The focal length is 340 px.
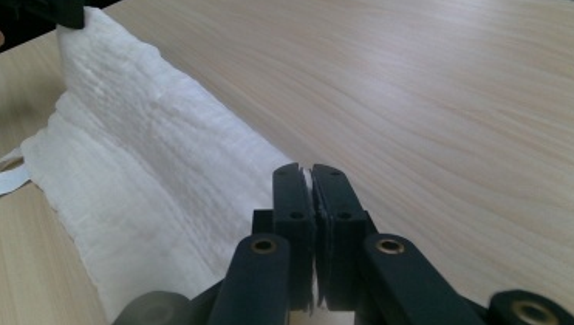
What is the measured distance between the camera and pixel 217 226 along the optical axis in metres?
0.180

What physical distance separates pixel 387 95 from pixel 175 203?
0.176 metres

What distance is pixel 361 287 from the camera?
74mm

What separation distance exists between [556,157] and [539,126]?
0.027 meters

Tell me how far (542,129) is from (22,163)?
1.279 feet

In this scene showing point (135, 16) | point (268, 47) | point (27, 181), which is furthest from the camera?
point (135, 16)

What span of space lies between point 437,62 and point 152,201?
0.247 m

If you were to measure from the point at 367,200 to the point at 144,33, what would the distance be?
35.5cm

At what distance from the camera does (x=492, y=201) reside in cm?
19.0

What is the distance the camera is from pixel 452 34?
307 millimetres

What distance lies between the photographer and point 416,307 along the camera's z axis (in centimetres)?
5.3

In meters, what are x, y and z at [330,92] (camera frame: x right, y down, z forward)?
(0.035, -0.057, 0.277)

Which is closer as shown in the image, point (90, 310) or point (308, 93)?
point (90, 310)

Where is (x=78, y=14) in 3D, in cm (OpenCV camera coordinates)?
(-15.2, -10.7, 24.0)

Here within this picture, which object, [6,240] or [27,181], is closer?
[6,240]

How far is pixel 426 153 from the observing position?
0.219m

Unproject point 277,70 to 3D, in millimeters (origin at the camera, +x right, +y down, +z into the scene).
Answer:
(-9, -84, 309)

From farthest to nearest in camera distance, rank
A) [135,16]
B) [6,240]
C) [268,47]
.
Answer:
[135,16], [268,47], [6,240]

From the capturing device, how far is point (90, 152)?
0.259 meters

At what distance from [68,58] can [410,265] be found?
297mm

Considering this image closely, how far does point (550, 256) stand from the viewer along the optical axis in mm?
165

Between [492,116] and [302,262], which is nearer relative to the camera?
[302,262]

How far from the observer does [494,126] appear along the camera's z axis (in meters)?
0.227
